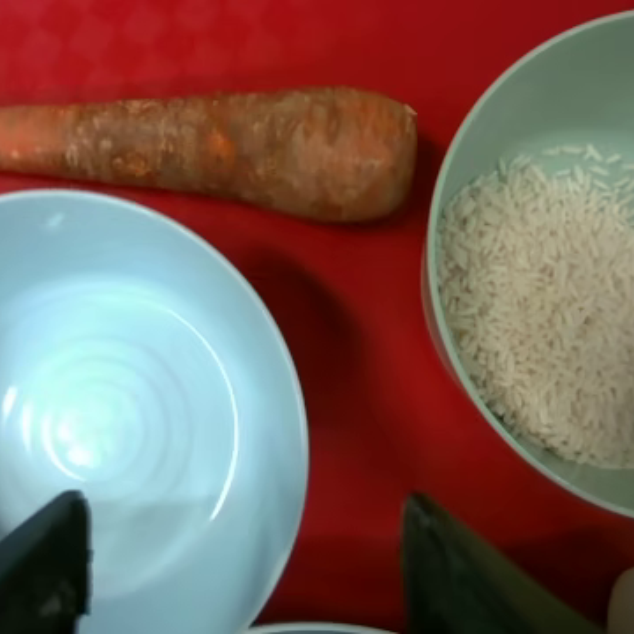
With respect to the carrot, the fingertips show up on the left side of the frame.
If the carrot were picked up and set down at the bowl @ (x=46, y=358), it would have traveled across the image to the left.
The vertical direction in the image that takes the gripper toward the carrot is up.
